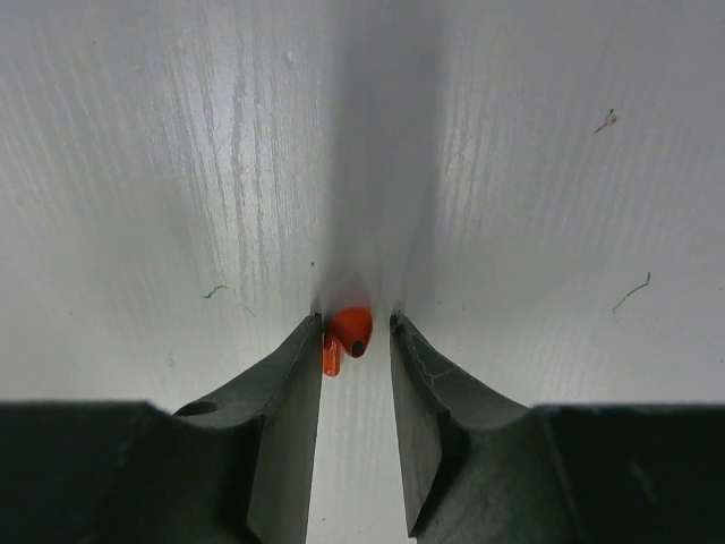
Query: Quick one: point (6, 166) nearer the lens than point (440, 503)? Return a boolean.
Result: False
Query: nearer the camera? point (253, 41) or point (644, 300)
Result: Point (253, 41)
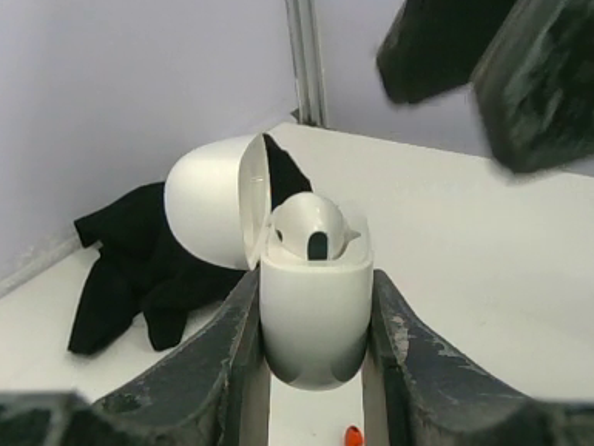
Query: Quick one: point (224, 388) nearer the lens than point (60, 138)? Return a boolean.
Result: True
Query: nearer the camera? point (181, 127) or point (59, 233)
Result: Point (59, 233)
